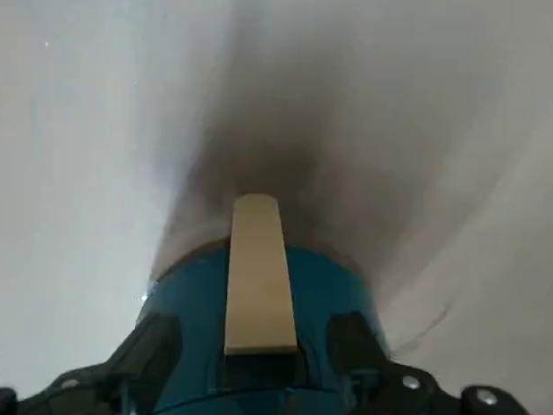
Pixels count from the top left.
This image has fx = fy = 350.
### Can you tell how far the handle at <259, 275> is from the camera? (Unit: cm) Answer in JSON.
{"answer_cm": 18.7}

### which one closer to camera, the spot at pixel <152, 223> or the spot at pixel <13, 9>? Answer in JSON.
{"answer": "spot at pixel <13, 9>"}

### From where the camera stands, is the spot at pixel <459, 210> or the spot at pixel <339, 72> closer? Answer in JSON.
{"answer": "spot at pixel <339, 72>"}

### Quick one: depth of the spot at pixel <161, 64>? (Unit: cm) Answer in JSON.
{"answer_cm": 21.4}

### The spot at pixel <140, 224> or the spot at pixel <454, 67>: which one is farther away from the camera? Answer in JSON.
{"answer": "spot at pixel <140, 224>"}

